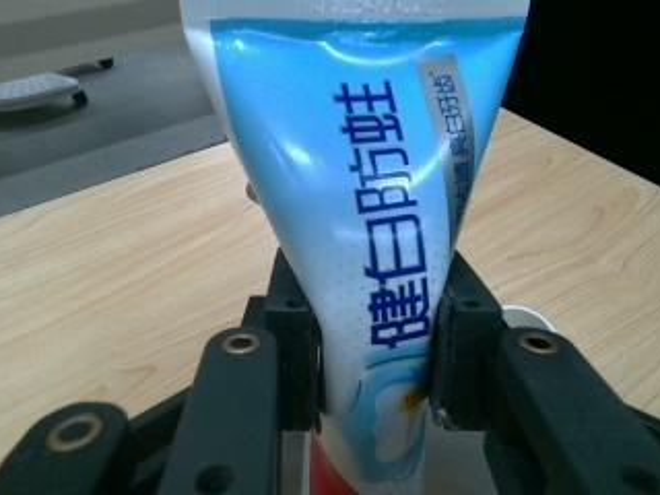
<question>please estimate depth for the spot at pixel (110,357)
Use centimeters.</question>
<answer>24.4 cm</answer>
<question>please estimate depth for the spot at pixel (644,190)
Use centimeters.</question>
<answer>35.2 cm</answer>
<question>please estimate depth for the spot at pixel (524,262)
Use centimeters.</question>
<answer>29.7 cm</answer>
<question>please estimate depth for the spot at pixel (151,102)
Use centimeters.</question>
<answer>179.8 cm</answer>
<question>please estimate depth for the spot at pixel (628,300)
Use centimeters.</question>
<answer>27.5 cm</answer>
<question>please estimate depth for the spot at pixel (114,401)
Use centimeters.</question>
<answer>22.5 cm</answer>
